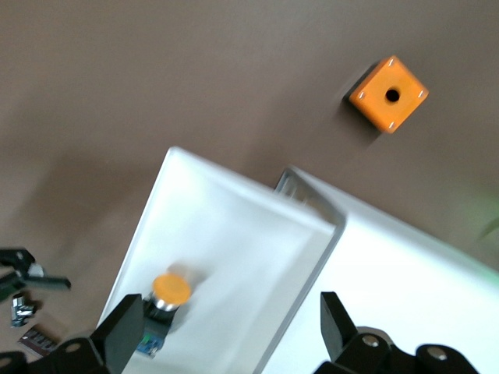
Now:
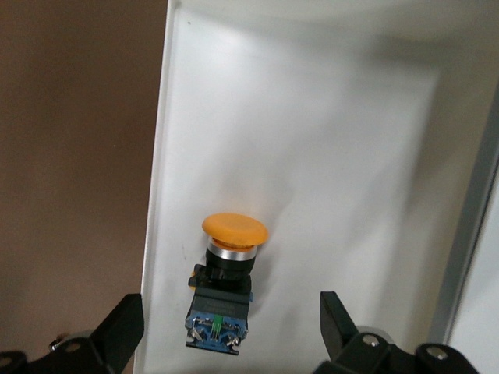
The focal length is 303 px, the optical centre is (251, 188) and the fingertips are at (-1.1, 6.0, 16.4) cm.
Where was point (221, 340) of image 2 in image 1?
[145, 348]
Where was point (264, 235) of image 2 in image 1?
[186, 297]
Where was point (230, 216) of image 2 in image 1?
[171, 280]
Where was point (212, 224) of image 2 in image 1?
[158, 284]
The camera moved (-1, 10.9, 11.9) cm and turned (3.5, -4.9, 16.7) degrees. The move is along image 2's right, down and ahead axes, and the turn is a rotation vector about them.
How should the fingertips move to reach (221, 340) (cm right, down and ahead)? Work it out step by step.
Same point in image 1: (145, 348)
Lens distortion: small
Corrected for the turn = (145, 348) rotated by (-3.5, 4.9, -16.7) degrees = (223, 390)
Shift in y = 390 - 340 = 50 px
Pixels from centre = 390 - 188 = 202 px
Depth = (focal length * move down - pixels from centre * move ahead) / shift = (303 * 10.9 - 202 * 11.9) / 50 = (3302.7 - 2403.8) / 50 = 898.9 / 50 = 18.0 cm
Right of the camera = (x - centre x) * depth / focal length = (221 - 251) * 18.0 / 303 = -1.8 cm
Down from the camera = (y - centre y) * depth / focal length = (340 - 188) * 18.0 / 303 = 9.0 cm
From the fingertips = (right, down, depth) - fingertips = (-1.8, 9.0, 18.0) - (-1.1, 6.0, 16.4) = (-0.7, 3.0, 1.6) cm
Is that point where the fingertips would close? no
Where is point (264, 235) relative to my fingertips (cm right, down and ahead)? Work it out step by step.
Same point in image 1: (186, 297)
Lens distortion: small
Corrected for the turn = (186, 297) rotated by (-3.5, 4.9, -16.7) degrees = (248, 328)
Shift in y = 328 - 235 = 93 px
Pixels from centre = 328 - 188 = 140 px
Depth = (focal length * move down - pixels from centre * move ahead) / shift = (303 * 10.9 - 140 * 11.9) / 93 = (3302.7 - 1666) / 93 = 1636.7 / 93 = 17.6 cm
Right of the camera = (x - centre x) * depth / focal length = (264 - 251) * 17.6 / 303 = 0.8 cm
Down from the camera = (y - centre y) * depth / focal length = (235 - 188) * 17.6 / 303 = 2.7 cm
From the fingertips = (right, down, depth) - fingertips = (0.8, 2.7, 17.6) - (-1.1, 6.0, 16.4) = (1.9, -3.3, 1.2) cm
Is that point where the fingertips would close? no
